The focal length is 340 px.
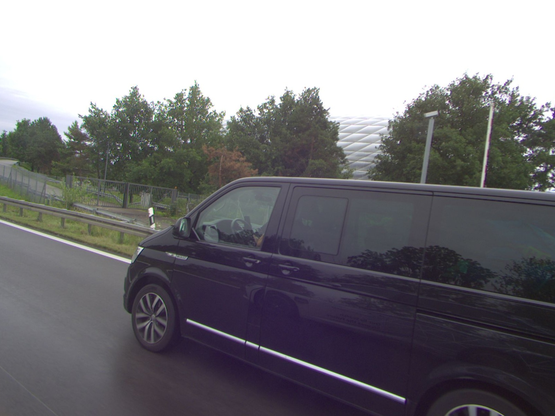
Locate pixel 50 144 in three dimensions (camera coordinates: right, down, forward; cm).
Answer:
(-4018, -1088, 6193)

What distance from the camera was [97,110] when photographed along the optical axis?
45425 millimetres

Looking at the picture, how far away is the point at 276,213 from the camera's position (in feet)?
10.2

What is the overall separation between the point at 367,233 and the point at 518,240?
911 mm

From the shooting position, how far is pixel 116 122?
38.8m

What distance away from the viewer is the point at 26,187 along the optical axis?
81.8 ft

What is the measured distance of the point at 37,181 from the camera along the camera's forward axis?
74.3 ft

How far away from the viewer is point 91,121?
38902 mm

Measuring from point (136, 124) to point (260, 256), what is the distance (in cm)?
4327

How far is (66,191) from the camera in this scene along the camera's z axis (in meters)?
18.4

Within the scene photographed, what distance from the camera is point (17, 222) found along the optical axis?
13759 mm

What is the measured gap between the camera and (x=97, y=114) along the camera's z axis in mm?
40792

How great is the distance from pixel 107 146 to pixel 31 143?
44285mm

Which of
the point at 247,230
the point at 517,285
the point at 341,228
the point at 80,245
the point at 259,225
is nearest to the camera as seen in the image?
the point at 517,285

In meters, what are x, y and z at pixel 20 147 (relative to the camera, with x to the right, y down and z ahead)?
(-54.97, -12.50, 74.86)

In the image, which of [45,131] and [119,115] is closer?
[119,115]

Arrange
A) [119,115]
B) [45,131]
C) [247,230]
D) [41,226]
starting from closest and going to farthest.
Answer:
1. [247,230]
2. [41,226]
3. [119,115]
4. [45,131]

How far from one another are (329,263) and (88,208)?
16608 millimetres

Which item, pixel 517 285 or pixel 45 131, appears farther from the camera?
pixel 45 131

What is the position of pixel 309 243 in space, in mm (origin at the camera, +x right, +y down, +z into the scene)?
(391, 408, 4069)

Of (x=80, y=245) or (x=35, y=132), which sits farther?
(x=35, y=132)

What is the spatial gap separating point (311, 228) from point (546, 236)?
2843 millimetres

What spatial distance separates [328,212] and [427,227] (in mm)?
1560
